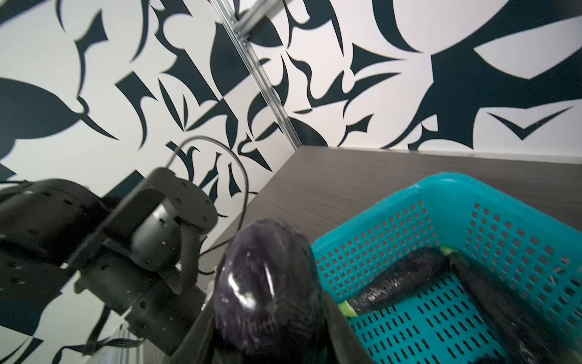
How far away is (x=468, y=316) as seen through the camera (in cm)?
24.0

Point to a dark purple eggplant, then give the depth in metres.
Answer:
(267,283), 0.064 metres

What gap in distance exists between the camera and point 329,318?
0.07m

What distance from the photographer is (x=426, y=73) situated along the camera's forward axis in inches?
14.59

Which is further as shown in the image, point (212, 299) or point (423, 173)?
point (423, 173)

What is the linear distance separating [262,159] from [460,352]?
0.66m

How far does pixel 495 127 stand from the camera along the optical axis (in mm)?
348

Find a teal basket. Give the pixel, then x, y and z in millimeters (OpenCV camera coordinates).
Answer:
(440,183), at (203, 0, 257)

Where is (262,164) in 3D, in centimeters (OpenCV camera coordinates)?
(-6.7, -6.9, 76.8)

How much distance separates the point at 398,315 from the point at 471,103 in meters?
0.35

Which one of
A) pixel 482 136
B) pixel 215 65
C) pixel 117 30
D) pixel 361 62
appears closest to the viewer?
pixel 482 136

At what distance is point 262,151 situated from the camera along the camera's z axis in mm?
759

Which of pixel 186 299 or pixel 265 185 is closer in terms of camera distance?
pixel 186 299

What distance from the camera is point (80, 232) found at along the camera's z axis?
175 millimetres

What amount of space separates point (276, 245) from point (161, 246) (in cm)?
12.6

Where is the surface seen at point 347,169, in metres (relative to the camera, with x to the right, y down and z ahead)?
(0.180, -0.036, 0.548)

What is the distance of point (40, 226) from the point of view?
0.15 metres

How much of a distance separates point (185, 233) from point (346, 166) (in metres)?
0.48

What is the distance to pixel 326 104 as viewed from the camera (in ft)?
1.94
